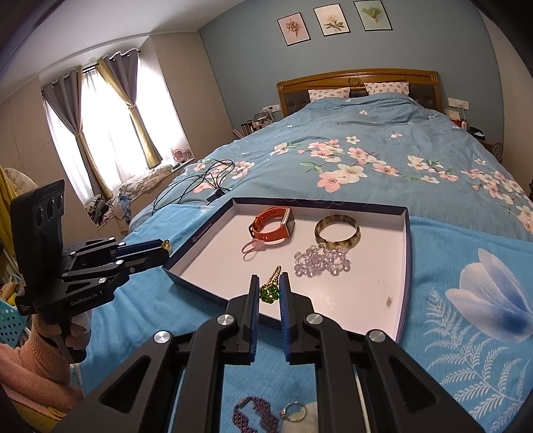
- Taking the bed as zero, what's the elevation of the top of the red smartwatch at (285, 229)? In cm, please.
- 2.5 cm
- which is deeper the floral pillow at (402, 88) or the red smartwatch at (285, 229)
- the floral pillow
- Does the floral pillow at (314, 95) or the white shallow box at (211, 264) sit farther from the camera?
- the floral pillow
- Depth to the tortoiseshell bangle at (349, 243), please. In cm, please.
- 24.2 cm
